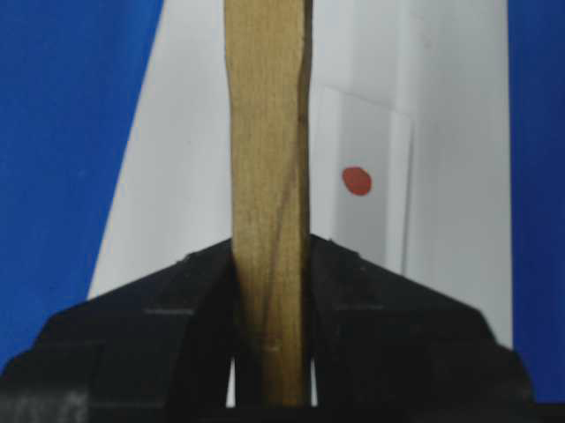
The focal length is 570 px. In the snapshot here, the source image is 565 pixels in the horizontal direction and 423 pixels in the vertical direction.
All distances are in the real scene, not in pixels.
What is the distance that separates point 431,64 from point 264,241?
0.269 m

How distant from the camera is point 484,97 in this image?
14.44 inches

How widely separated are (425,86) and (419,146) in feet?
0.139

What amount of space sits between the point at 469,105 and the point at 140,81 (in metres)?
0.202

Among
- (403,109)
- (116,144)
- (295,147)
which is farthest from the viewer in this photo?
(403,109)

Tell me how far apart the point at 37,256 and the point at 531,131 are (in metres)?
0.307

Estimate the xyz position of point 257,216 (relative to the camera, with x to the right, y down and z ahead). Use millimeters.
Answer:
(-5, -1, 129)

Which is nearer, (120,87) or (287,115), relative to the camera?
(287,115)

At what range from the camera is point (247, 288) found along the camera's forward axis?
0.427 ft

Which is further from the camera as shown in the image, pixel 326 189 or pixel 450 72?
pixel 450 72

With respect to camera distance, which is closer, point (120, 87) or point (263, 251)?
point (263, 251)

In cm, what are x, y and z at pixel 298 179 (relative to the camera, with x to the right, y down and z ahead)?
(0.4, -0.9, 12.7)

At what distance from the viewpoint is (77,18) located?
0.283 meters

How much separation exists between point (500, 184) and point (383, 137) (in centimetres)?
9.1

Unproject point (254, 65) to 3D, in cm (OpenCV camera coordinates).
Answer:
(-0.5, -3.5, 12.9)

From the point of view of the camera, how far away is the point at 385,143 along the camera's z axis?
0.309 meters

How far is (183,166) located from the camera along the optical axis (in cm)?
27.8

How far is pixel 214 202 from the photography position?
279 mm

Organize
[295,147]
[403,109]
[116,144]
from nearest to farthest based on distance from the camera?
[295,147] < [116,144] < [403,109]

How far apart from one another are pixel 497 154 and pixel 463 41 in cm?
7.9

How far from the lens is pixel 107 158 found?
267mm

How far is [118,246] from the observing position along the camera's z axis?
256 mm

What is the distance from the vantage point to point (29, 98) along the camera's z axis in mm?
263
